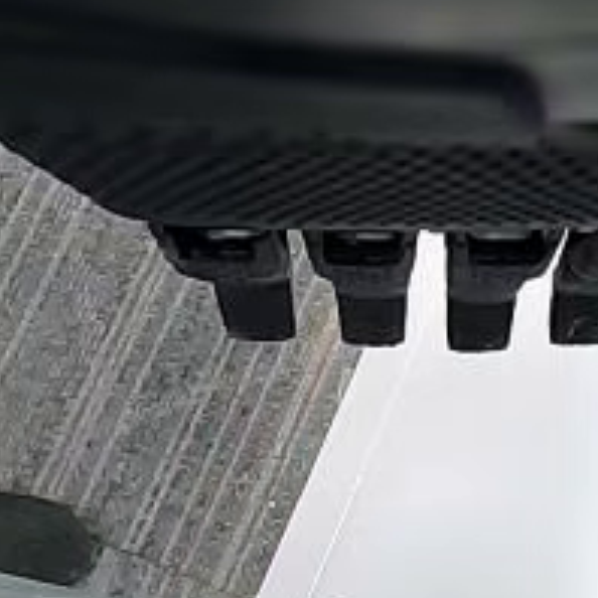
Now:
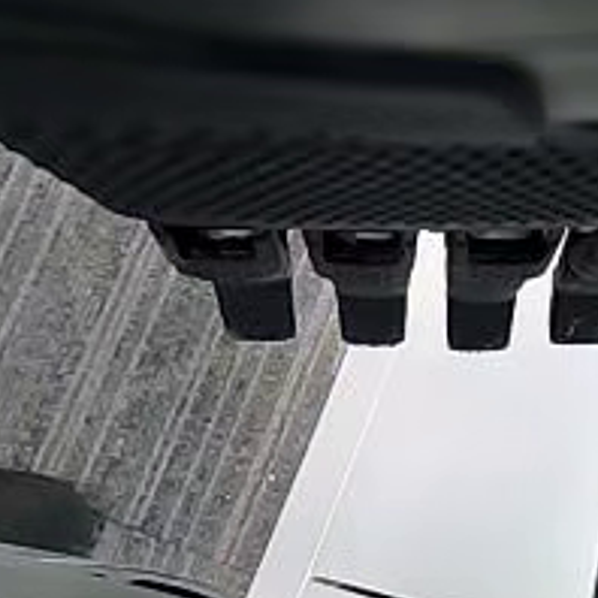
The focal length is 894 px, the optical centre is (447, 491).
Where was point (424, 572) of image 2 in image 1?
out of view
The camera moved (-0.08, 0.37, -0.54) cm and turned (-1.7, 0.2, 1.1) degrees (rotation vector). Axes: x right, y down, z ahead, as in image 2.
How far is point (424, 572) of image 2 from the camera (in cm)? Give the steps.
In image 1: out of view, so can't triangulate
Estimated depth ≈ 48.2 cm
